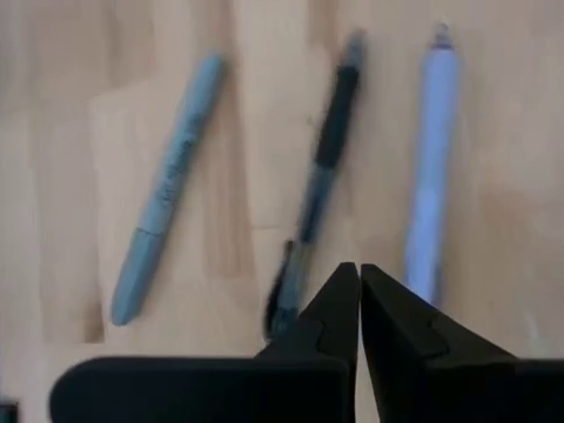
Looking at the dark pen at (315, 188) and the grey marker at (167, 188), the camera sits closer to the dark pen.
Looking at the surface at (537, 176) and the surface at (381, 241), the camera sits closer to the surface at (537, 176).
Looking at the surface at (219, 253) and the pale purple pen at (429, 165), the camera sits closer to the pale purple pen at (429, 165).
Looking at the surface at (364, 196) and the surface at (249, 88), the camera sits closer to the surface at (364, 196).
